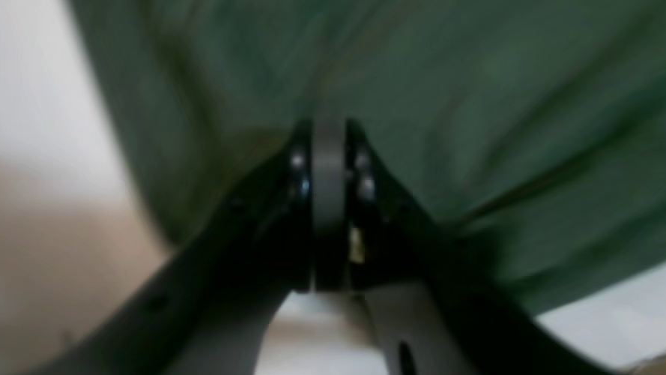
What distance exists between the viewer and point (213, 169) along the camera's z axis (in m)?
0.149

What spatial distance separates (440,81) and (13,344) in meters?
0.204

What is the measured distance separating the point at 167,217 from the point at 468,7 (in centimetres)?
13.0

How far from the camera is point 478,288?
0.068 meters

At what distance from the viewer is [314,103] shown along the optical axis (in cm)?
14.5

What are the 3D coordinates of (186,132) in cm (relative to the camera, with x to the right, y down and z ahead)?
(-5.3, -2.0, 14.6)

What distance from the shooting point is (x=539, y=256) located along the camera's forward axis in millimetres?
152

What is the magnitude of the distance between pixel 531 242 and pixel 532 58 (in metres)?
0.065

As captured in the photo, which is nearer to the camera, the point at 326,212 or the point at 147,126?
the point at 326,212

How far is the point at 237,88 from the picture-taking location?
143mm

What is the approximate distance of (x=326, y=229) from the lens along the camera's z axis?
0.339ft

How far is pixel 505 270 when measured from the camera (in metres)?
0.156

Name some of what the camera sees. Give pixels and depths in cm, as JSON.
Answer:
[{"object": "t-shirt", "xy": [437, 27], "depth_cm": 13.6}]

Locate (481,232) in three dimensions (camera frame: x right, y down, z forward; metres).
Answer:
(0.055, 0.017, 0.153)

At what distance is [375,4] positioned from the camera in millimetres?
135
